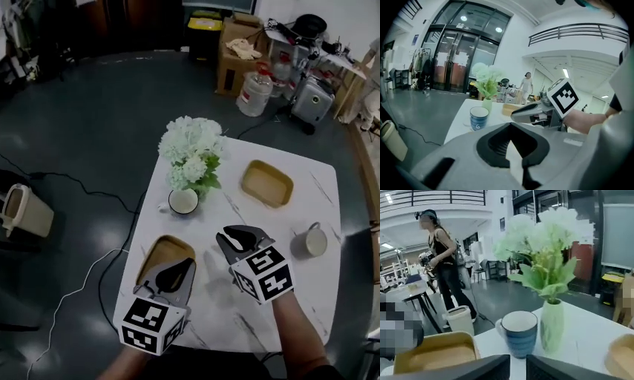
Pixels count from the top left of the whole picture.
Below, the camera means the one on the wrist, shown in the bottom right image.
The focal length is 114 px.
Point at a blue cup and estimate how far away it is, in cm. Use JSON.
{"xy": [519, 331], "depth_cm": 20.4}
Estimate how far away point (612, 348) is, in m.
0.193
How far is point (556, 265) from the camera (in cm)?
17.8
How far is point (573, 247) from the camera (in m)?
2.387
